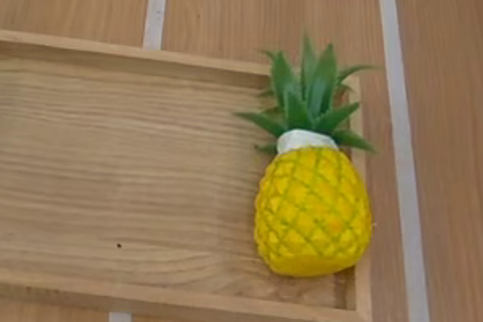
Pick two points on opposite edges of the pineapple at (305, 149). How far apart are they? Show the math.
Physical size ≈ 12.7 cm
Opposite edges: (303, 46), (308, 275)
Size in the image = √((308 - 303)² + (275 - 46)²) = 229 px
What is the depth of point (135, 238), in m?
0.35
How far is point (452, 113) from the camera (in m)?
0.41
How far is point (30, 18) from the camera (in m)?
0.42
